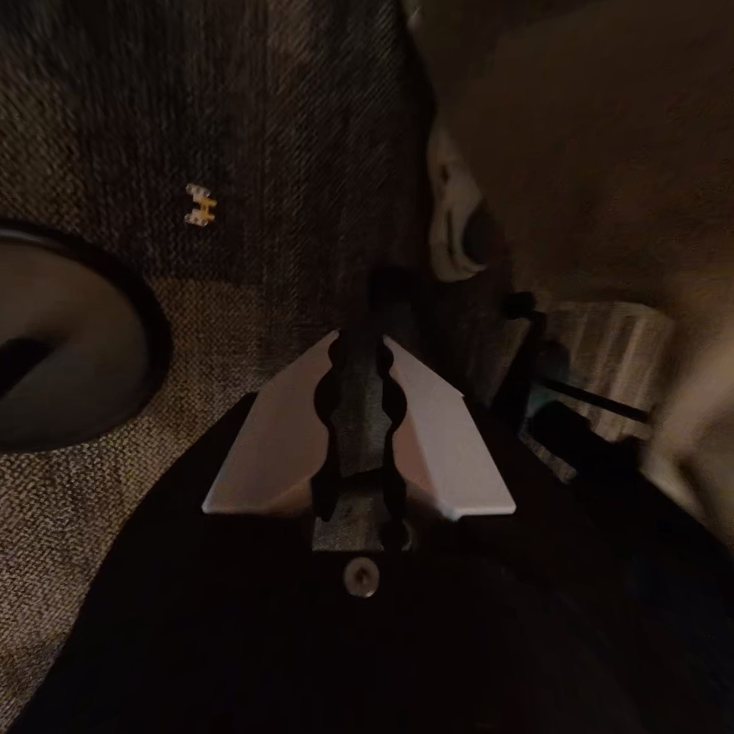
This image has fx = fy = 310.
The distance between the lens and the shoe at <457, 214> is 465 mm.
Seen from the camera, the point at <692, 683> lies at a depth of 197 mm.
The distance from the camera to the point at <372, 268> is 522 mm.
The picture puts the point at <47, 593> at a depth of 420 mm.
